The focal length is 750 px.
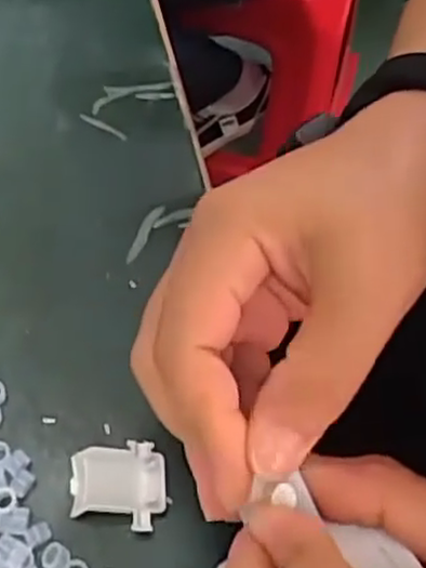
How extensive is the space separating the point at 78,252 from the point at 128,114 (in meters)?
0.082

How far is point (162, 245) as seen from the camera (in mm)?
327

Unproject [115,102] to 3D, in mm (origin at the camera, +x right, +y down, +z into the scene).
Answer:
(-48, -90, 363)

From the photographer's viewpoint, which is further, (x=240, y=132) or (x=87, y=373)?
(x=240, y=132)

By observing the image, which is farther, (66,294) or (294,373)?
(66,294)

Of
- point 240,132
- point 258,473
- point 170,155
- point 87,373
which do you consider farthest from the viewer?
point 240,132

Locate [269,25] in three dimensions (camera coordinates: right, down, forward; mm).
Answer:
(69, -311, 880)

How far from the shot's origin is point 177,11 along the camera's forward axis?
823mm

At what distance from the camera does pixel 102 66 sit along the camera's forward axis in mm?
370

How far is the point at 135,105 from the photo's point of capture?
0.363m

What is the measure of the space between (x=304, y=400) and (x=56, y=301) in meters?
0.133

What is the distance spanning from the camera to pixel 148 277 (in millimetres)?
320

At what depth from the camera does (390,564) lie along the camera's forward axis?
0.226 metres

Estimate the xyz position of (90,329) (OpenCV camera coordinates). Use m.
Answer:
(-0.050, 0.018, 0.309)

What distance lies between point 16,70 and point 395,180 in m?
0.217

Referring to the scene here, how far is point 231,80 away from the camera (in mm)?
950

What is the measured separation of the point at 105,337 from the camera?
0.308 metres

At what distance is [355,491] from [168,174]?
0.167 metres

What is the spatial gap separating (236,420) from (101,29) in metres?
0.243

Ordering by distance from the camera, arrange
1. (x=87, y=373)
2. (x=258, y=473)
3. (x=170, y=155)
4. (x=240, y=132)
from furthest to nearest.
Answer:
(x=240, y=132)
(x=170, y=155)
(x=87, y=373)
(x=258, y=473)

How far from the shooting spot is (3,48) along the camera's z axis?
1.222 ft

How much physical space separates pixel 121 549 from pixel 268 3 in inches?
27.96

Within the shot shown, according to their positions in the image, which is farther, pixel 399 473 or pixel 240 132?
pixel 240 132
